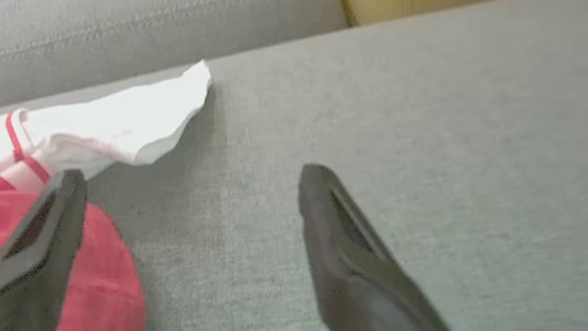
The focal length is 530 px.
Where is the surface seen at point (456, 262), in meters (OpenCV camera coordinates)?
(0.054, 0.033, 0.197)

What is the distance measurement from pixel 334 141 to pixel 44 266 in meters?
0.179

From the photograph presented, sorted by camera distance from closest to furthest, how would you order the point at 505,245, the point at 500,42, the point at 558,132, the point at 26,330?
the point at 26,330 → the point at 505,245 → the point at 558,132 → the point at 500,42

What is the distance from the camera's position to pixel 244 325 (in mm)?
183

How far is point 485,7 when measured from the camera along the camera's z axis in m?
0.345

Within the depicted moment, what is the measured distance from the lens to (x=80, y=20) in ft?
1.488

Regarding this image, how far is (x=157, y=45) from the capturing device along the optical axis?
1.515 feet

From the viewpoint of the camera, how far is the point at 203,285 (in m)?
0.196

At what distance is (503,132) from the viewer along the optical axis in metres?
0.243

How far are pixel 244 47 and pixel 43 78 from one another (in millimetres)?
187

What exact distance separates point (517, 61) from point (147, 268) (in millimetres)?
204

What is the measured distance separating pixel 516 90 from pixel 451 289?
117 mm

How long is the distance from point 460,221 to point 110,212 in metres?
0.141

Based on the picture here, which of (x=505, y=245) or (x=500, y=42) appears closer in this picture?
(x=505, y=245)

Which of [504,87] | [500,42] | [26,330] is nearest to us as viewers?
[26,330]

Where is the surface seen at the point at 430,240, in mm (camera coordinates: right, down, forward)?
(47, 26, 204)

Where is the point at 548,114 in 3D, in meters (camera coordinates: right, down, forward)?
(0.106, -0.022, 0.250)

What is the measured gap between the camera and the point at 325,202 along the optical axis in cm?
9.8

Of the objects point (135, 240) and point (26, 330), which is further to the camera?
point (135, 240)

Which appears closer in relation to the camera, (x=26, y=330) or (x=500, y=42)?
(x=26, y=330)

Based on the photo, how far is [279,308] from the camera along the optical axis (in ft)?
0.613

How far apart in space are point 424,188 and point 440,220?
0.016 m

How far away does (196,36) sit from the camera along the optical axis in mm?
466
